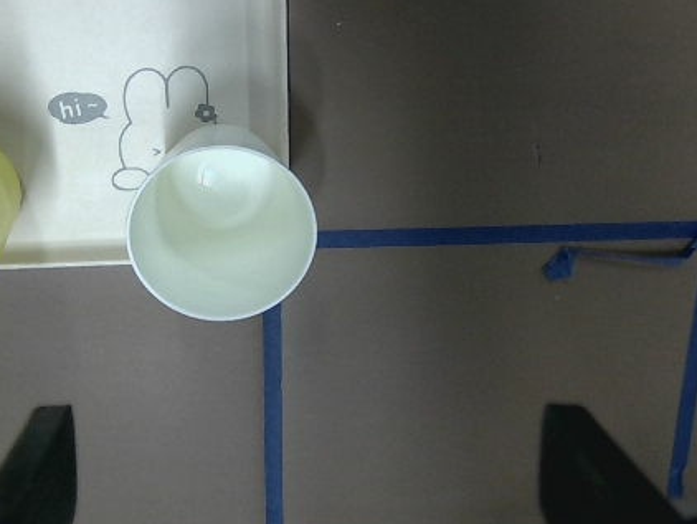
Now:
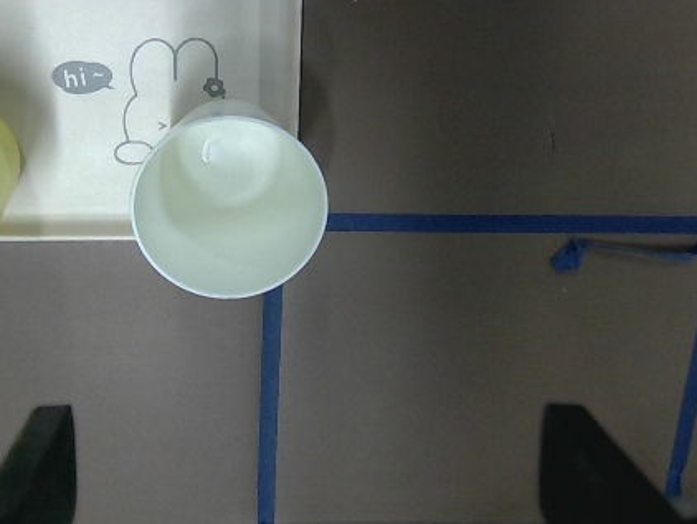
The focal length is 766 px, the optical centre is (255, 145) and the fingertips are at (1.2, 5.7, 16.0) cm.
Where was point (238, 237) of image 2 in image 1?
[233, 259]
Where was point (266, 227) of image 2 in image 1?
[260, 249]
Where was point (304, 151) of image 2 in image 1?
[292, 176]
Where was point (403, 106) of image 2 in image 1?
[390, 125]
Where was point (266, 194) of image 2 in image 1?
[259, 216]
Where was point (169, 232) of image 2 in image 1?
[165, 257]
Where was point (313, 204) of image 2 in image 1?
[303, 226]
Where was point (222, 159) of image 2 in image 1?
[216, 183]
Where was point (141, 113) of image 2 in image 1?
[136, 140]
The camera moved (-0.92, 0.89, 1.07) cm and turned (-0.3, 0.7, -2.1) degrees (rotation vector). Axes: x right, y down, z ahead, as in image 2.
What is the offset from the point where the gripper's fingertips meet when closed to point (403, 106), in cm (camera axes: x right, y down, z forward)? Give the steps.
Match in image 1: (390, 125)
Lens distortion: small
Without the rotation = (390, 125) rotated by (0.3, -0.7, 2.1) degrees = (381, 126)
Disparity in x = 381 - 403 = -22 px
Pixels from centre = 381 - 255 = 126 px
Depth = (focal length × move right - pixels from centre × move ahead) / disparity = (766 × (-0.92) - 126 × 1.07) / (-22) = (-704.72 - 134.82) / (-22) = -839.54 / (-22) = 38.2 cm
Right of the camera = (x - centre x) × depth / focal length = (403 - 255) × 38.2 / 766 = 7.4 cm
Down from the camera = (y - centre y) × depth / focal length = (106 - 145) × 38.2 / 766 = -1.9 cm
Offset = (right, down, depth) - fingertips = (7.4, -1.9, 38.2) - (1.2, 5.7, 16.0) = (6.2, -7.6, 22.2) cm
Between the fingers? no
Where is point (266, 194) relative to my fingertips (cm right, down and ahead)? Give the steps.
Match in image 1: (259, 216)
Lens distortion: small
Without the rotation = (259, 216) rotated by (0.3, -0.7, 2.1) degrees = (247, 212)
Disparity in x = 247 - 266 = -19 px
Pixels from centre = 247 - 255 = -8 px
Depth = (focal length × move right - pixels from centre × move ahead) / disparity = (766 × (-0.92) - (-8) × 1.07) / (-19) = (-704.72 - (-8.56)) / (-19) = -696.16 / (-19) = 36.6 cm
Right of the camera = (x - centre x) × depth / focal length = (266 - 255) × 36.6 / 766 = 0.5 cm
Down from the camera = (y - centre y) × depth / focal length = (194 - 145) × 36.6 / 766 = 2.3 cm
Offset = (right, down, depth) - fingertips = (0.5, 2.3, 36.6) - (1.2, 5.7, 16.0) = (-0.7, -3.4, 20.6) cm
Between the fingers? no
